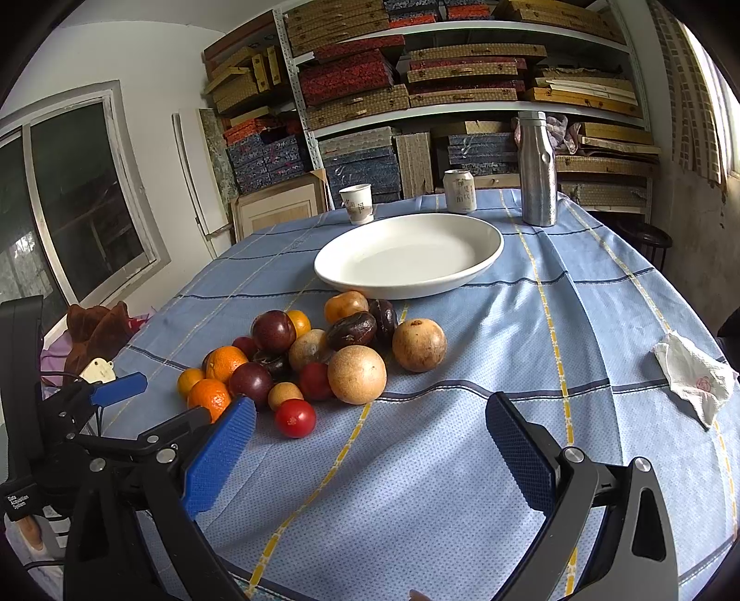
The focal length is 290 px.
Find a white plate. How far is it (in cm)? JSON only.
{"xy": [417, 255], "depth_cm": 40.2}
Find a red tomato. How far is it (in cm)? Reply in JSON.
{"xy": [294, 416], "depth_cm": 18.4}
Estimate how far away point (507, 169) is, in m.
1.165
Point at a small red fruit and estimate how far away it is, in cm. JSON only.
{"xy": [314, 387], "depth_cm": 21.3}
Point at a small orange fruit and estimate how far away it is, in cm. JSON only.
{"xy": [209, 393], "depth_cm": 19.6}
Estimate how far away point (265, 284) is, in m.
0.458
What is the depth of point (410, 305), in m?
0.312
